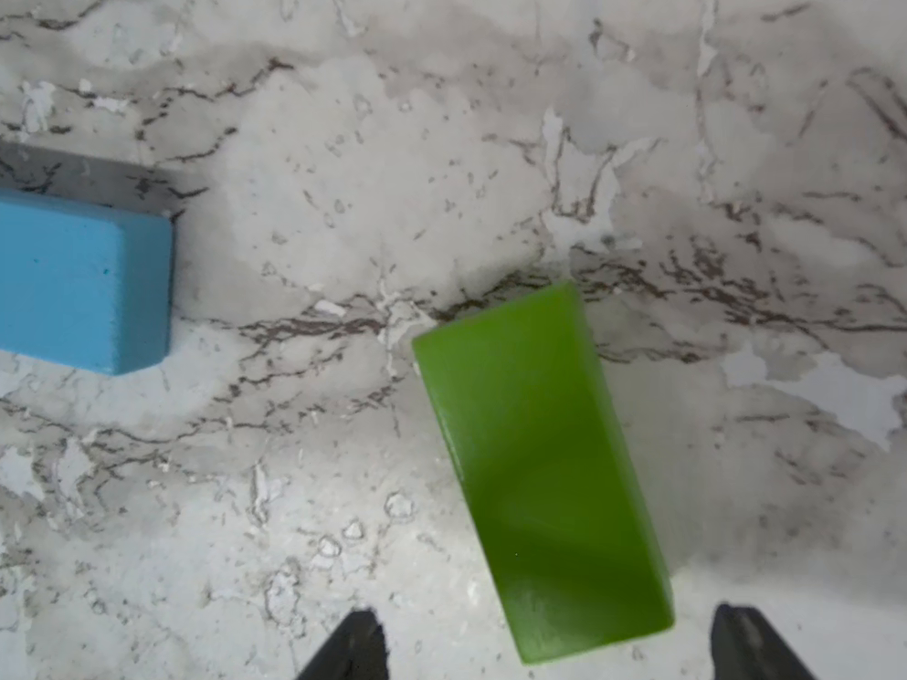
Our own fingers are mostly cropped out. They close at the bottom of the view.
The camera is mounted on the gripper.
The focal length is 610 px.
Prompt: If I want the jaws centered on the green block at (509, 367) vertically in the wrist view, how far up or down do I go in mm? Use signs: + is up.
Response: 31

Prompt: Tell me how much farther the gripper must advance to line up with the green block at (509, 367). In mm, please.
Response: 27

